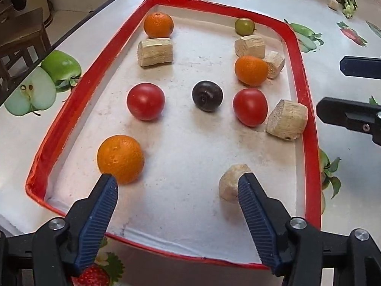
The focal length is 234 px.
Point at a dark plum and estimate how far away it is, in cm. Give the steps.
Location: (207, 95)
Edge pixels: (193, 87), (220, 104)
Apparent size = √((220 − 193)² + (104 − 87)²) = 32 px
Physical size ≈ 2.8 cm
Depth = focal length × physical size ÷ apparent size = 234 × 2.8 ÷ 32 = 20.5 cm
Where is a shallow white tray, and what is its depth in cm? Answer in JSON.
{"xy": [298, 80], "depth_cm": 22.7}
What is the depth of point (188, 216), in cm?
15.5
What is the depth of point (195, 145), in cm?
19.2
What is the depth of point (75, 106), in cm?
18.4
